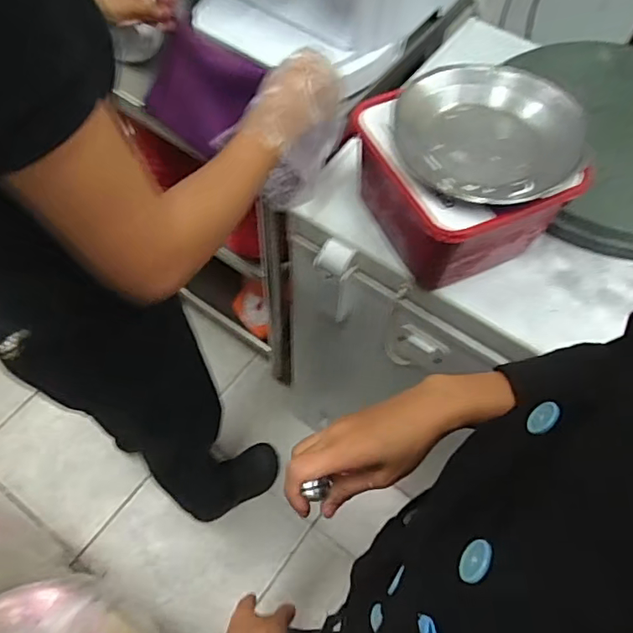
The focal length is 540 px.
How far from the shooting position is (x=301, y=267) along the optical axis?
2.508 ft

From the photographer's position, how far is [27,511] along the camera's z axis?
1.268 m

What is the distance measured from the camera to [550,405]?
28.2 centimetres

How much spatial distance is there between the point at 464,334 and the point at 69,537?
1.074 m

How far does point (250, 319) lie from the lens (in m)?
1.373

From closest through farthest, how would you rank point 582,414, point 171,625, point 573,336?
point 582,414, point 573,336, point 171,625

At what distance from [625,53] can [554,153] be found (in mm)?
398

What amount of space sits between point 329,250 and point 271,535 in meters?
0.851

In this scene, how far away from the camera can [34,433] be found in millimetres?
1346

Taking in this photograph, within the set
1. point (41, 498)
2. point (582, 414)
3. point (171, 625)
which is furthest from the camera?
point (41, 498)

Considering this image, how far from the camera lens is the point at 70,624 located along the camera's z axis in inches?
28.73

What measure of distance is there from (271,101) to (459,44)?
47.8cm

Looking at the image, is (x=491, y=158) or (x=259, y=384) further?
(x=259, y=384)

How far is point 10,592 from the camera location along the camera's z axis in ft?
2.516

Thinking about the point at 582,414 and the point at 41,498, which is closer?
the point at 582,414

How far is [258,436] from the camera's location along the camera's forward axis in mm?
1350

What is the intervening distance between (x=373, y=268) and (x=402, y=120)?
0.601 ft

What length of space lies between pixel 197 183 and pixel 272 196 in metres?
0.143

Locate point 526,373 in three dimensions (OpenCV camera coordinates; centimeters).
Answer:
(17.5, 4.8, 45.6)

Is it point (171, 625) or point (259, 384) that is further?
point (259, 384)

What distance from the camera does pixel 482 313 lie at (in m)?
0.653

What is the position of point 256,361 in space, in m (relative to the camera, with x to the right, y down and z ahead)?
(-0.167, 0.127, 1.504)

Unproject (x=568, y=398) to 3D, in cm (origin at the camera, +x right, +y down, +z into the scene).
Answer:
(20.4, 6.7, 44.1)
